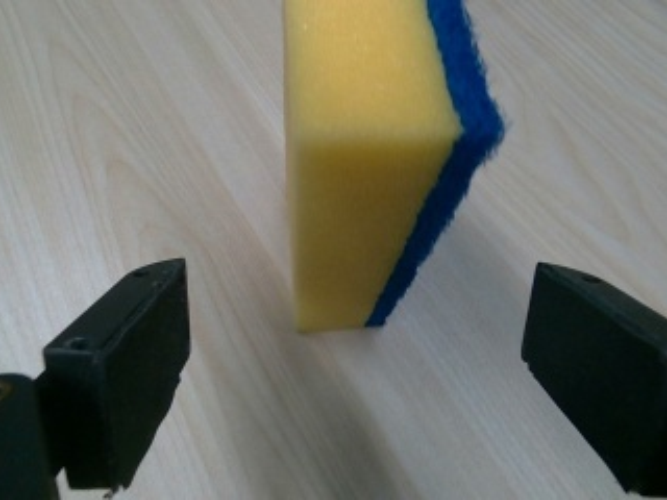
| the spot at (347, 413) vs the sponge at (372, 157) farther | The spot at (347, 413). |
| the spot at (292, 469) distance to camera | 14.8 cm. |
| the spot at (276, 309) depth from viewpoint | 17.1 cm. |
